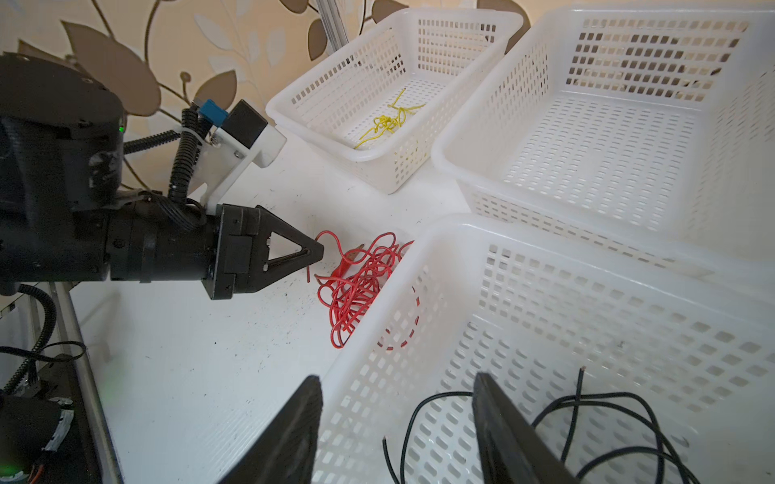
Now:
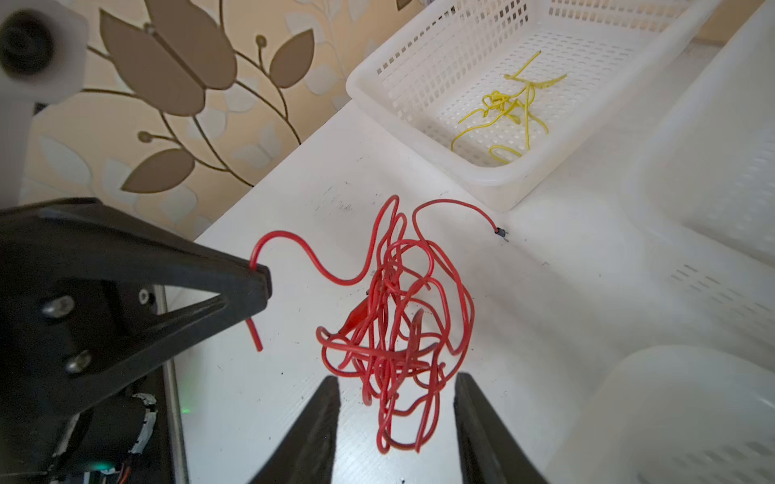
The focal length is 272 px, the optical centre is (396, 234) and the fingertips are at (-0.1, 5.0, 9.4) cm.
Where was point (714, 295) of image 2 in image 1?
[492, 210]
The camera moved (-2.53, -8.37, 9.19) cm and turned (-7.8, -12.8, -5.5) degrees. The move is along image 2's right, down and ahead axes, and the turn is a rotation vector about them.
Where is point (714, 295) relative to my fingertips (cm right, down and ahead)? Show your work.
In image 1: (492, 210)
Lens distortion: small
Corrected for the turn = (492, 210) rotated by (7.8, 12.8, 5.5) degrees = (575, 181)
Parallax in x = 575 - 714 = -139 px
Pixels from centre = 575 - 396 = 179 px
Depth = (focal length * move right - pixels from centre * move ahead) / parallax = (272 * (-2.53) - 179 * 9.19) / (-139) = (-688.16 - 1645.01) / (-139) = -2333.17 / (-139) = 16.8 cm
Right of the camera: about 19.7 cm
Down from the camera: about 3.6 cm
From the fingertips = (right, down, depth) - fingertips = (19.7, 3.6, 16.8) - (-0.1, 5.0, 9.4) = (19.8, -1.4, 7.4) cm
Between the fingers? no
